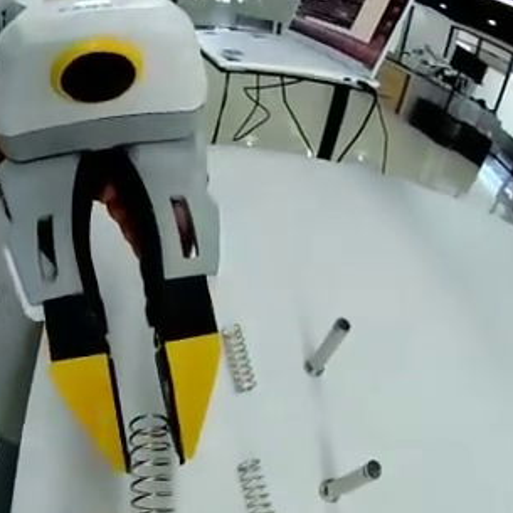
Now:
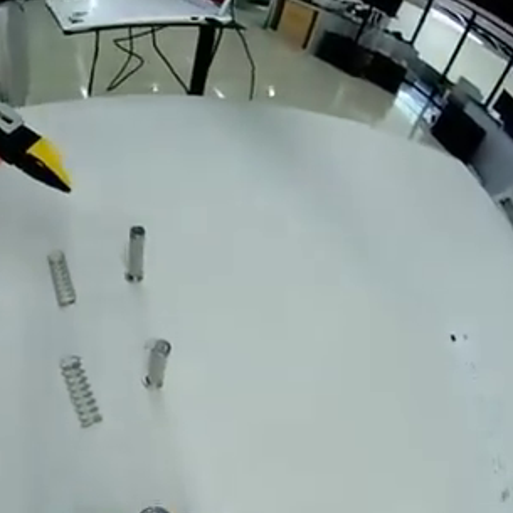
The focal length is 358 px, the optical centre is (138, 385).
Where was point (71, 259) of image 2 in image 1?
[247, 336]
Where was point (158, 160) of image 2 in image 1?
[319, 233]
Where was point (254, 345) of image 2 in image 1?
[417, 460]
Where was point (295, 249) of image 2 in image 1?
[446, 354]
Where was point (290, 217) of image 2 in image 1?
[439, 317]
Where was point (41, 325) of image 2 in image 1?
[215, 411]
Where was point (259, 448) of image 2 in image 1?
out of view
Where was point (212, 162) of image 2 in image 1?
[369, 244]
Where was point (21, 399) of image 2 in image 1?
[188, 498]
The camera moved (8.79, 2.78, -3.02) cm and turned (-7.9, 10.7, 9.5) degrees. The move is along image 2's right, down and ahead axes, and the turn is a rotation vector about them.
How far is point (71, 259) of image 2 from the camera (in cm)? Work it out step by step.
Same point in image 1: (247, 336)
Lens distortion: too large to triangulate
Estimated depth ≈ 32.0 cm
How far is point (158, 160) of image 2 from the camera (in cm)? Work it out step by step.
Same point in image 1: (319, 233)
Lens distortion: too large to triangulate
Estimated depth ≈ 39.8 cm
